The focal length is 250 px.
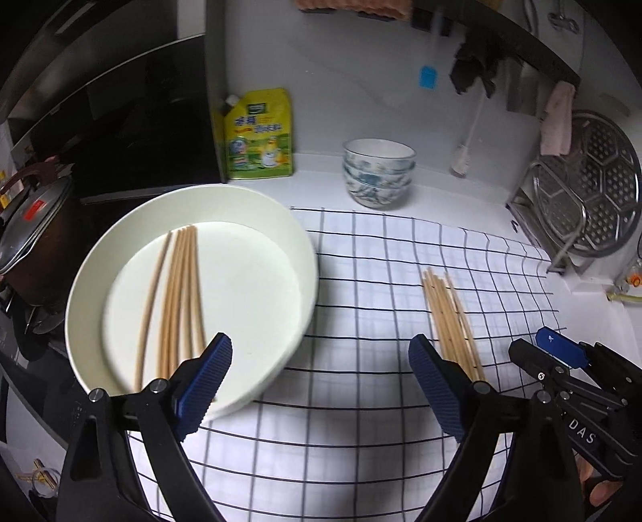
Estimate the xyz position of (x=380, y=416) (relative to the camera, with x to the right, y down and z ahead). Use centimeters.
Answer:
(5.9, 14.6, 20.7)

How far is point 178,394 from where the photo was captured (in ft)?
0.216

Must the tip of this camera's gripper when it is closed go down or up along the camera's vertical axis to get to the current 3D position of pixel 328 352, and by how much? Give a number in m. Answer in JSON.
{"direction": "down", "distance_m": 0.053}

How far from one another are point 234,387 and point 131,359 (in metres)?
0.125

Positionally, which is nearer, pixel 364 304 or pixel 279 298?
pixel 279 298

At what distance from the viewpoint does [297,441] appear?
0.188 meters

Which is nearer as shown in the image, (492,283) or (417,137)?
(492,283)

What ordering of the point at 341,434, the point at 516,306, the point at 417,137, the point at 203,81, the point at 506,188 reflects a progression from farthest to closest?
the point at 506,188 → the point at 417,137 → the point at 516,306 → the point at 203,81 → the point at 341,434

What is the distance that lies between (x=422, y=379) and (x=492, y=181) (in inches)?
22.75

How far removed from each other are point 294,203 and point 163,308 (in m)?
0.268

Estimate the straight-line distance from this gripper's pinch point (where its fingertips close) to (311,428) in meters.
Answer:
0.134

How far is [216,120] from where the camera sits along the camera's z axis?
0.337m

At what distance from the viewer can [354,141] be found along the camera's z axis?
1.252ft

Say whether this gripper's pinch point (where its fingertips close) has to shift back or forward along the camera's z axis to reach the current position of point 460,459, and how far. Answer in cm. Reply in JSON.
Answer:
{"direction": "back", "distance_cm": 8.9}

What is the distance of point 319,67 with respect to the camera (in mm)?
321

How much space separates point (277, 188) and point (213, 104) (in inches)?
7.87

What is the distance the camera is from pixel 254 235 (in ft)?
1.029

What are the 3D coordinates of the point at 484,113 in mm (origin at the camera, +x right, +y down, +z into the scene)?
(332, -316, 341)

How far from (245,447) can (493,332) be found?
33.1cm

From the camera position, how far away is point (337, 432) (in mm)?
196

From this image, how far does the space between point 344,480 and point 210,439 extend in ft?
0.433

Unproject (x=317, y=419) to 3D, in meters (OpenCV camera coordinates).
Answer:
(-0.003, 0.143, 0.204)

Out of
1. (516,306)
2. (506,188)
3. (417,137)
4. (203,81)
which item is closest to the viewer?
(203,81)

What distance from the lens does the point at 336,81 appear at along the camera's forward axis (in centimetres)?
34.1

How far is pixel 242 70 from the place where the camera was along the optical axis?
0.320 meters

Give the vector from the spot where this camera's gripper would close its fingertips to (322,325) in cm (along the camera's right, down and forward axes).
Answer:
(0.2, 2.8, 13.8)
